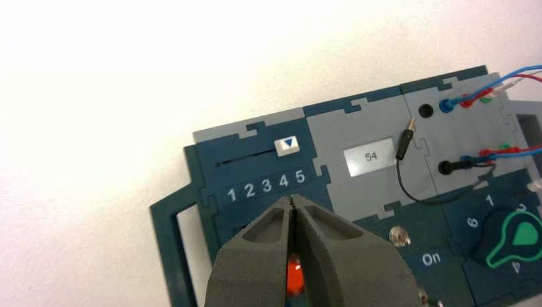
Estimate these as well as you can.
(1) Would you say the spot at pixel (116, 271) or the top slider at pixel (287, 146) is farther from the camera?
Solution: spot at pixel (116, 271)
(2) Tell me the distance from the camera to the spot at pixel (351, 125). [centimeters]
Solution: 26.4
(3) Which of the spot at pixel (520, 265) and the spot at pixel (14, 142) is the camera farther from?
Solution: spot at pixel (14, 142)
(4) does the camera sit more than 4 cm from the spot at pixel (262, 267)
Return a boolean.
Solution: true
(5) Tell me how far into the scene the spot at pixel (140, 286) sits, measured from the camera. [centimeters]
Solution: 29.9
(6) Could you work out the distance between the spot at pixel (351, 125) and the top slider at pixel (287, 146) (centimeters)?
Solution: 6.8
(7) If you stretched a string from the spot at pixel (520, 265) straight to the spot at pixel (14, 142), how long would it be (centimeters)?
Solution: 51.5
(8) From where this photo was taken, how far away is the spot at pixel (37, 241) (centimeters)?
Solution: 29.6
